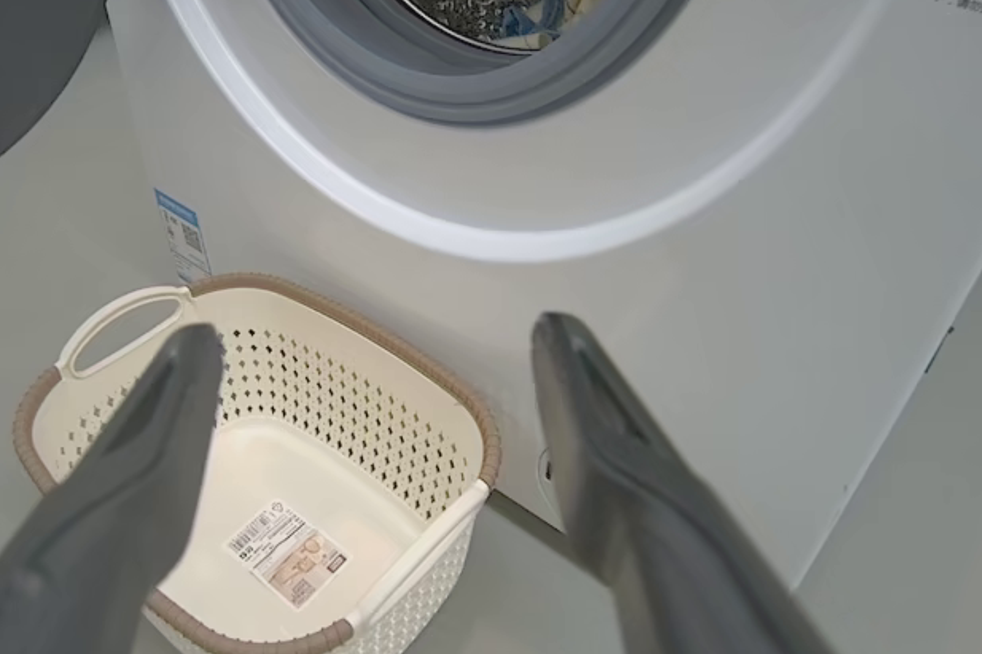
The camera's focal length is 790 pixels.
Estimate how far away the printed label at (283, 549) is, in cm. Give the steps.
Physical size ≈ 7.3 cm
Endpoints: (251, 519), (323, 585)
Size in the image = √((323 − 251)² + (585 − 519)²) = 98 px
Depth = focal length × physical size / size in the image = 790 × 7.3 / 98 = 58.8 cm
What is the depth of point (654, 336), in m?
0.406
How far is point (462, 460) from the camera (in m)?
0.517
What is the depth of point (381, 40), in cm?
48.9
